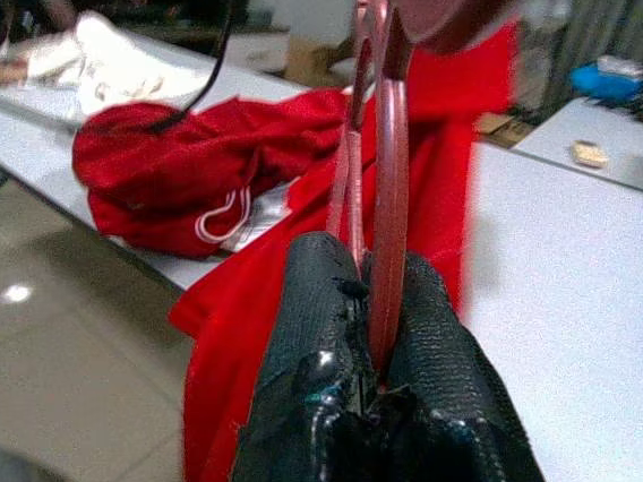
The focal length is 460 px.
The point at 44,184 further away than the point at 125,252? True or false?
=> True
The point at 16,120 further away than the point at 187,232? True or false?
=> True
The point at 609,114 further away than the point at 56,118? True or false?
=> True
